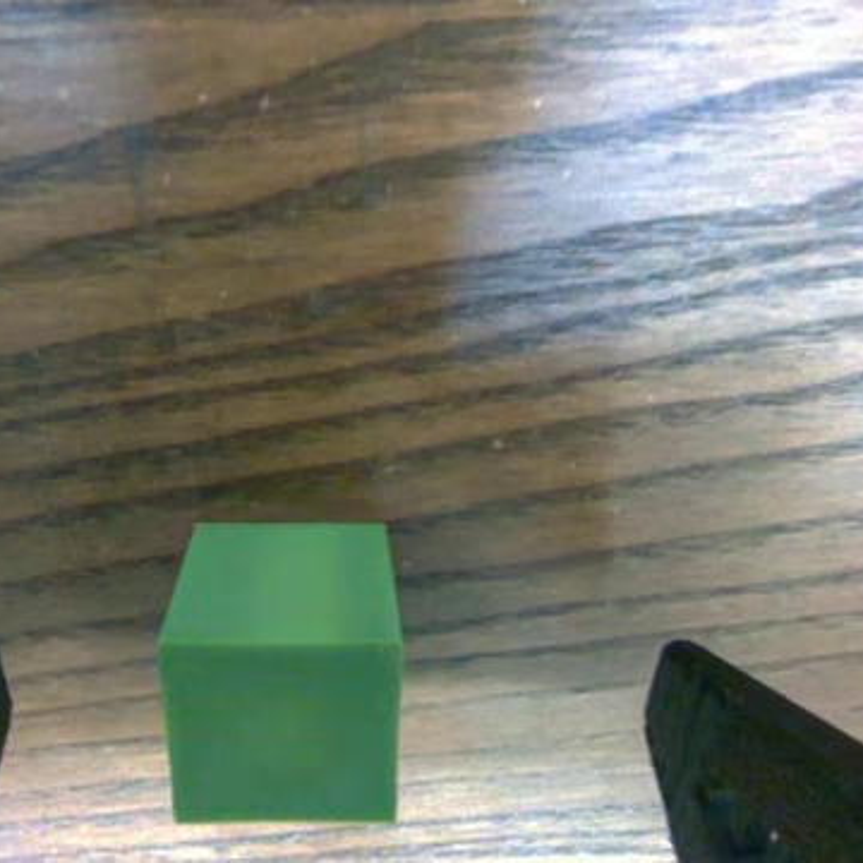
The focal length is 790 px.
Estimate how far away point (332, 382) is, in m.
0.099
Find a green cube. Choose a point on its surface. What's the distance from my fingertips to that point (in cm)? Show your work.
Where the fingertips would meet: pixel (324, 681), depth ≈ 9.9 cm
Green cube: pixel (281, 672), depth ≈ 8.1 cm
Ahead = object depth − fingertip depth = 8.1 − 9.9 = -1.8 cm
Right of the fingertips ≈ -0.5 cm
Down from the fingertips ≈ -0.6 cm
Distance = √(ahead² + right² + down²) = √((-1.8)² + (-0.5)² + (-0.6)²) = 2.0 cm
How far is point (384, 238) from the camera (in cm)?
9.2
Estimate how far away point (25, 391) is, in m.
0.099
